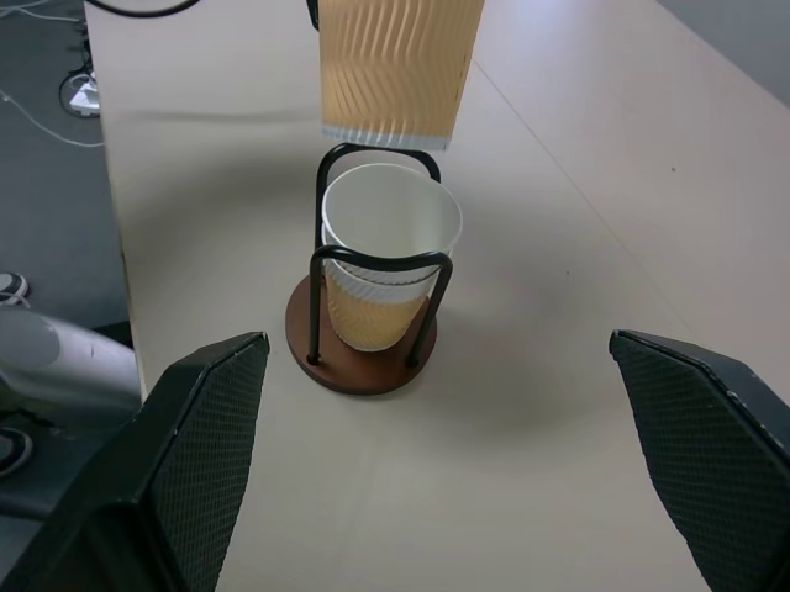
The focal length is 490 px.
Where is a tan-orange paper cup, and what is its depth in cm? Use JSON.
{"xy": [396, 56], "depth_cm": 18.5}
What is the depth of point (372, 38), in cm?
18.3
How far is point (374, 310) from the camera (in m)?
0.26
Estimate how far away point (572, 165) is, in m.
0.47
